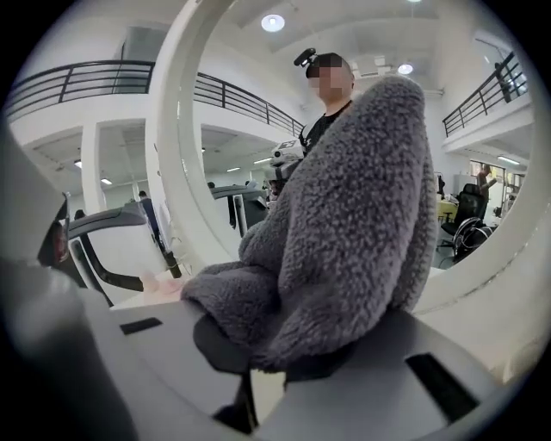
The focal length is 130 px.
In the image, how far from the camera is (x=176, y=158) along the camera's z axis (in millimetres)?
179

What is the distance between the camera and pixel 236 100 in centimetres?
239.2

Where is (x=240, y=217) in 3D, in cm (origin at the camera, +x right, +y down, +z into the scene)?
(-25.5, -1.5, 87.5)

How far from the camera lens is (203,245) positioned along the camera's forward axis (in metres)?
0.171

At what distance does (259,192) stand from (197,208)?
85.7 cm

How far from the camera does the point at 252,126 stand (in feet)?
9.228

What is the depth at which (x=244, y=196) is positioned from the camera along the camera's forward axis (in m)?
0.889

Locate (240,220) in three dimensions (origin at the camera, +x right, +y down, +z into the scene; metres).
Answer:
(-0.256, 0.009, 0.878)

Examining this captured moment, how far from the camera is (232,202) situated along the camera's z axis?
821 millimetres

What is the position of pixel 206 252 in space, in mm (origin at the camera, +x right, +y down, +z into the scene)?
(-103, 48, 172)

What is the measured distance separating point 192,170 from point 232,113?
127.51 inches

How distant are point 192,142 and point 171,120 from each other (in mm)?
62

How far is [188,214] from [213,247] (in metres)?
0.062

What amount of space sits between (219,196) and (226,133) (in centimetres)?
276.5

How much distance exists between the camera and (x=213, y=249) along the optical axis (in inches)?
6.88

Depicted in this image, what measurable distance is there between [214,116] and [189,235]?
3.035 m

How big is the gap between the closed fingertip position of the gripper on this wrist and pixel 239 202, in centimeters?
81.1

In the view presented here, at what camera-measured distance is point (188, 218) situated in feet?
0.558

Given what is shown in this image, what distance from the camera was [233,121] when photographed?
241.0cm
